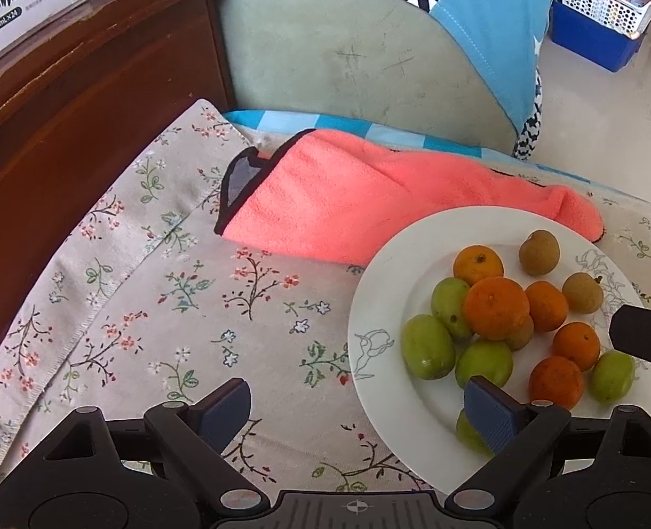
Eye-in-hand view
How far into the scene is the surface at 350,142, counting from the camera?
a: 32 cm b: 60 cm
a

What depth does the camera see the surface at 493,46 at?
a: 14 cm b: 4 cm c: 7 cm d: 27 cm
d

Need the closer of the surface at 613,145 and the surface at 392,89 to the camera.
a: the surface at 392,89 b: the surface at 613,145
a

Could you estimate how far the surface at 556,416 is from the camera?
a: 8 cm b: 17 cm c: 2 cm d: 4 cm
a

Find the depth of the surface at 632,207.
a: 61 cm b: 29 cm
b

